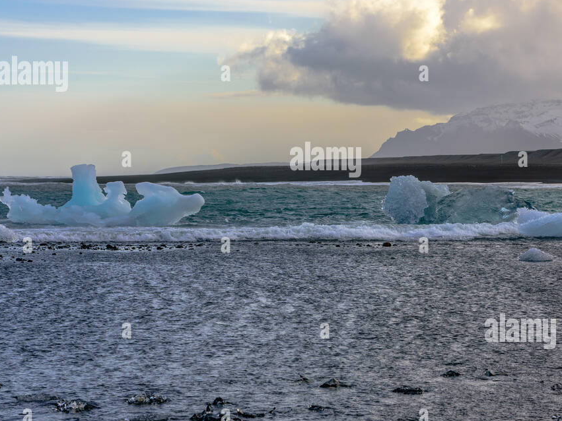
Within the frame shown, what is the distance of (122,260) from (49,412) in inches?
423

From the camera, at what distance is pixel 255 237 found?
21.8m

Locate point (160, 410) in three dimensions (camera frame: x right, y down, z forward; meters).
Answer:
(-0.97, 1.63, 5.82)

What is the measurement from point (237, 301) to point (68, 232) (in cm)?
1386

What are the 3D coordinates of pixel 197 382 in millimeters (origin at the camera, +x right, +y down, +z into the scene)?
(-771, 1603, 6643)

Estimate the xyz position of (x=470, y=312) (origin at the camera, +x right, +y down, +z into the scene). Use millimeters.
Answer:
(2715, 1463, 9924)

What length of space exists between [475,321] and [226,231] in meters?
14.7

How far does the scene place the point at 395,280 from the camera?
512 inches

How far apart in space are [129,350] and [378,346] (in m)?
2.81

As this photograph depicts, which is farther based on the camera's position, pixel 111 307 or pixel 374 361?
pixel 111 307

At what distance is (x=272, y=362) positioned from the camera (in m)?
7.40

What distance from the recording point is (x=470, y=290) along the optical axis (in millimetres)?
11830

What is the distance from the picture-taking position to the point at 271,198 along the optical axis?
42873 millimetres

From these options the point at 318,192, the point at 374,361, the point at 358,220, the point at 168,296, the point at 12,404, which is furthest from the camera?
the point at 318,192

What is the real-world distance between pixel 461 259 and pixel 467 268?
1.47 m

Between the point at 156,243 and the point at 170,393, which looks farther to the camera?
the point at 156,243

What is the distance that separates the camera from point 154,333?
29.2 ft

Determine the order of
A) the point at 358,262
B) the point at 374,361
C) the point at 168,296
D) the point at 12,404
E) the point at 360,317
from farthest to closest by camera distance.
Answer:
the point at 358,262 → the point at 168,296 → the point at 360,317 → the point at 374,361 → the point at 12,404

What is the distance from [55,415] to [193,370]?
5.36 ft

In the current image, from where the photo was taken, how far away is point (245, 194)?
48709mm

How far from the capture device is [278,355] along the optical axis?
7.71 metres

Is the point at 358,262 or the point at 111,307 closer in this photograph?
the point at 111,307

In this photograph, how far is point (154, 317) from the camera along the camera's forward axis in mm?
9960
